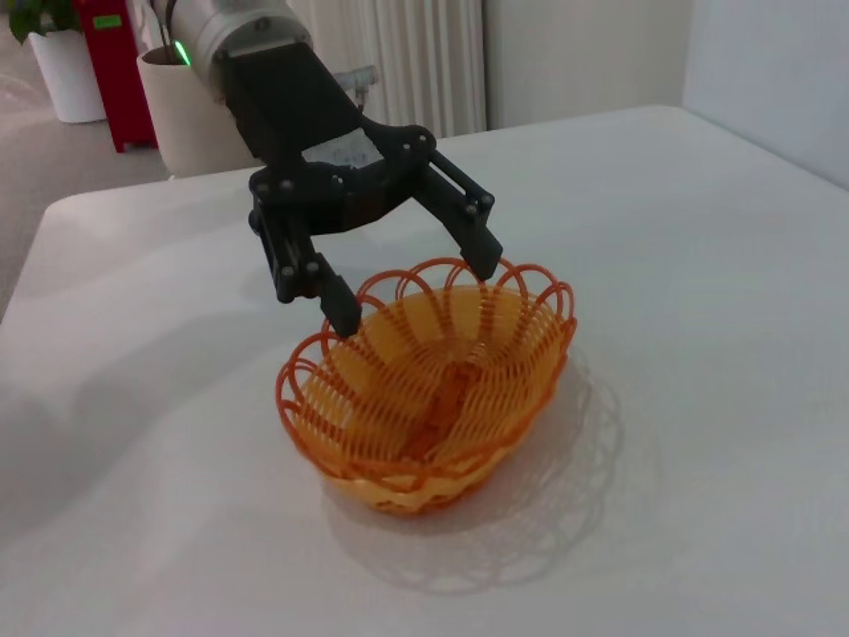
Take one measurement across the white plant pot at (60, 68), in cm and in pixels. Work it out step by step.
True size ≈ 28.7 cm
Edges: (54, 32), (80, 123)
Size in the image = √((80 - 54)² + (123 - 32)²) = 95 px
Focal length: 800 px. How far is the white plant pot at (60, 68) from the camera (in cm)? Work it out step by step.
Depth = focal length · true size / size in the image = 800 · 28.7 / 95 = 241.7 cm
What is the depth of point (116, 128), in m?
2.427
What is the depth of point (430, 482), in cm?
31.7
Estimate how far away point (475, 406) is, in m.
0.388
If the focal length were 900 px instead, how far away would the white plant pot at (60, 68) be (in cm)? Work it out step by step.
Depth = focal length · true size / size in the image = 900 · 28.7 / 95 = 271.9 cm
